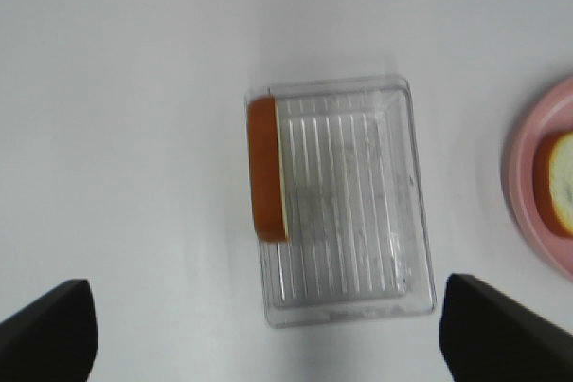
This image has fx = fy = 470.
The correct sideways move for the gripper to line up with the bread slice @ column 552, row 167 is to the right.
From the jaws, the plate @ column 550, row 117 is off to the right as seen in the photo.
